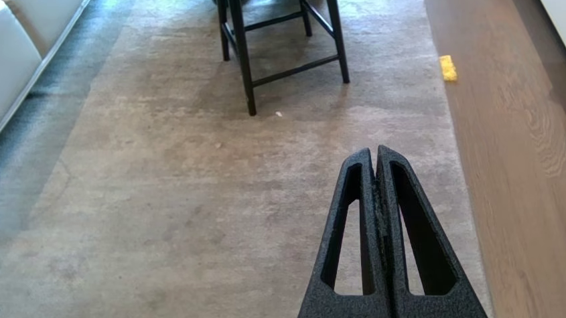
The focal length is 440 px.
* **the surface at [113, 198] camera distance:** 1.51 meters
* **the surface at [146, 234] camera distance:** 1.39 meters
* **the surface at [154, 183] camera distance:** 1.53 meters
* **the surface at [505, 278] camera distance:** 1.13 meters
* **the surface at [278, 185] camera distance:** 1.45 meters
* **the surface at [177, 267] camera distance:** 1.30 meters
